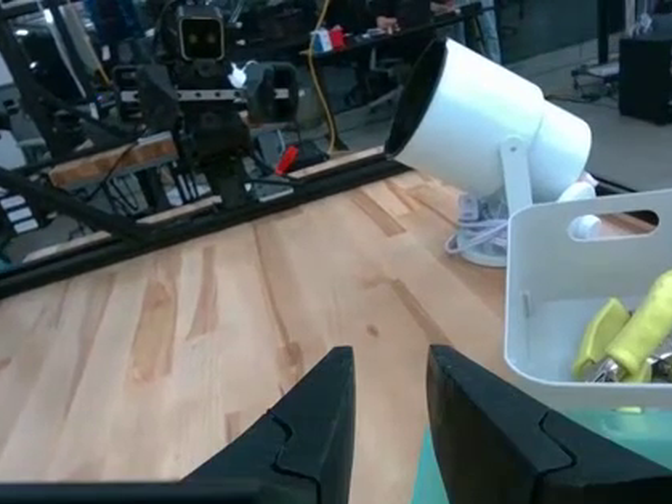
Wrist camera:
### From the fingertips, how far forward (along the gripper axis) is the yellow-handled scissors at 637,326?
about 16.8 centimetres

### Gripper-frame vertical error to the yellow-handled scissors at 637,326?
down by 6.7 centimetres

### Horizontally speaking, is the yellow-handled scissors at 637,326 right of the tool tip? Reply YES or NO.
YES

